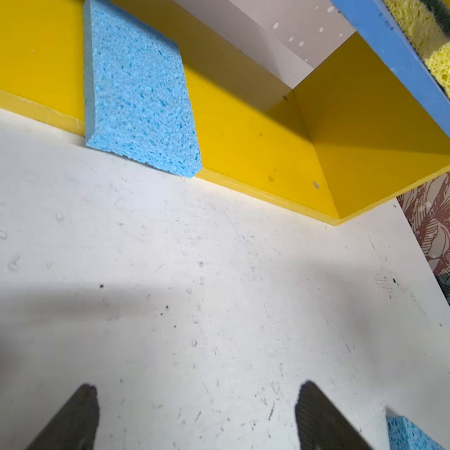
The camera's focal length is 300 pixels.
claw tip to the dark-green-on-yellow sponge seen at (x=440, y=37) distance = 247 mm
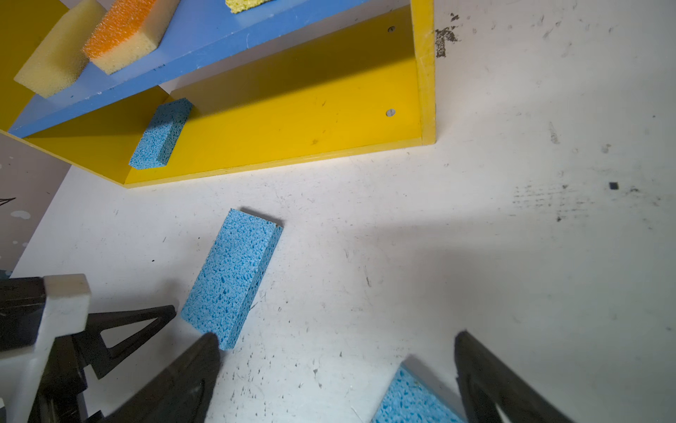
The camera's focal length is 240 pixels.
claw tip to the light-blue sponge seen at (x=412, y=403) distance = 102 mm
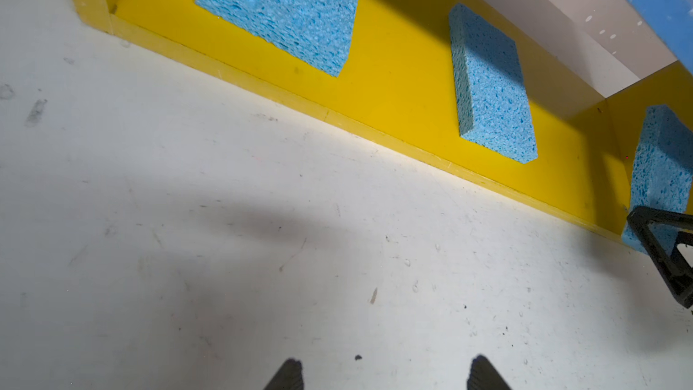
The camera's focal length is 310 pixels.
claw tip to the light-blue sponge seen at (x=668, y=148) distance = 319 mm
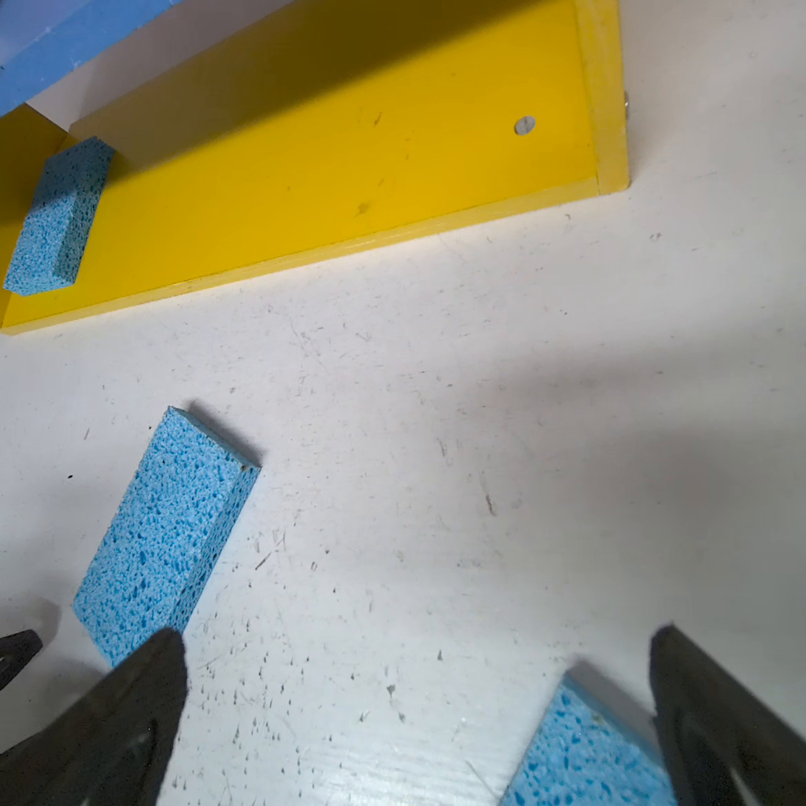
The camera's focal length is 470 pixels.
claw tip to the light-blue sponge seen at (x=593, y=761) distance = 93 mm
